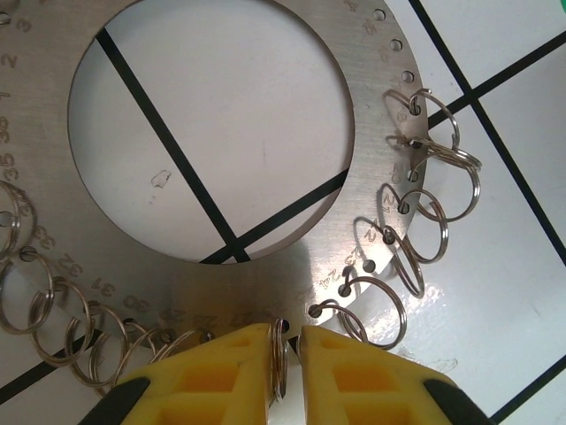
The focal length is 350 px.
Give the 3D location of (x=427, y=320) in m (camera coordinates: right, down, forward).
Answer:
(0.050, 0.036, 0.119)

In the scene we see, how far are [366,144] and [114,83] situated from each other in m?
0.082

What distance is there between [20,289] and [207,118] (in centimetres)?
7.4

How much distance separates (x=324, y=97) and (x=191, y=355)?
0.288ft

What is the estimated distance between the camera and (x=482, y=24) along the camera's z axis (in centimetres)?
12.8

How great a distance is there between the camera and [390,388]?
0.213ft

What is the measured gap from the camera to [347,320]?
0.112m

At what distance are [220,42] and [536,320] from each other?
0.482ft

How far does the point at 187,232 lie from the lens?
0.108 m

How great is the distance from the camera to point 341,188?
11.6 cm

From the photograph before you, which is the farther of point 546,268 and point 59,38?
point 546,268

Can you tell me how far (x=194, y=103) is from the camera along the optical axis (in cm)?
11.0

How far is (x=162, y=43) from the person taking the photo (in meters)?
0.110

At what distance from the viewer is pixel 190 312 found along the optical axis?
10.5cm

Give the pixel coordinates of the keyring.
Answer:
(456,130)

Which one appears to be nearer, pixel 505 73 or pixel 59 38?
pixel 59 38

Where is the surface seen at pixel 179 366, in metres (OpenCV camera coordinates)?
(-0.020, 0.030, 0.069)
